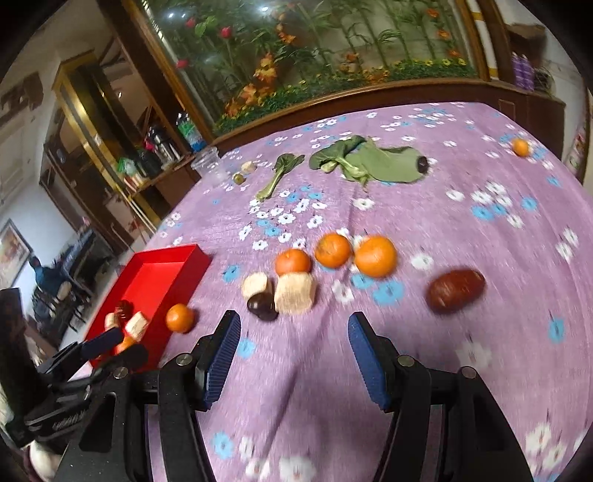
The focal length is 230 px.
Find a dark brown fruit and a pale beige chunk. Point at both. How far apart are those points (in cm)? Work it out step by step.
Dark brown fruit: at (456, 288), depth ≈ 12.5 cm
Pale beige chunk: at (295, 290), depth ≈ 18.0 cm
Difference across the image ≈ 10.9 cm
Depth difference = 18.0 - 12.5 = 5.5 cm
Straight-line distance = sqrt(difference across the image^2 + depth difference^2) = sqrt(10.9^2 + 5.5^2) = 12.2 cm
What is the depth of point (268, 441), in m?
0.124
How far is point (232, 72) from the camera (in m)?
1.016
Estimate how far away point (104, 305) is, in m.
0.323
